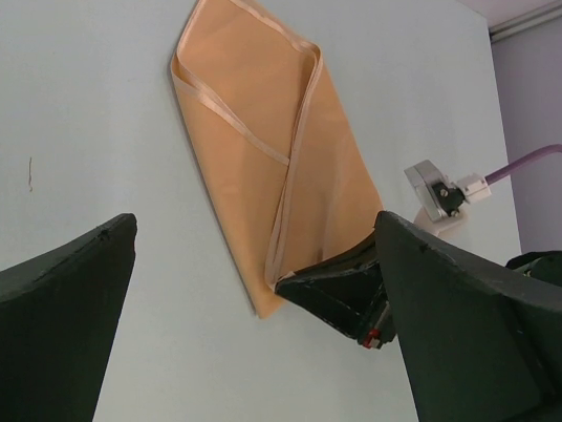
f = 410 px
Side offset from my fingertips to the cloth at pixel 294,195?
right: 4.0 cm
how far till the fingertips are even with the cloth at pixel 294,195
18.5 cm
